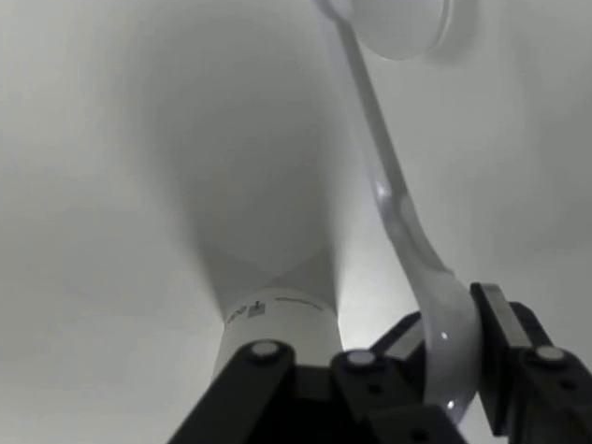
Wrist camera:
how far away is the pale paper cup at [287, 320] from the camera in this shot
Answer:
Roughly 27.8 centimeters.
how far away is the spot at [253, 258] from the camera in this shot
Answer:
Roughly 28.1 centimeters.
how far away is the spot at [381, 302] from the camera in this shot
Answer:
Roughly 29.9 centimeters.
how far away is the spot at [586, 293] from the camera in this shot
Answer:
Roughly 29.4 centimeters.
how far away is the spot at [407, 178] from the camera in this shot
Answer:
Roughly 25.2 centimeters.
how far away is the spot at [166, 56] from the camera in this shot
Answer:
Roughly 22.0 centimeters.
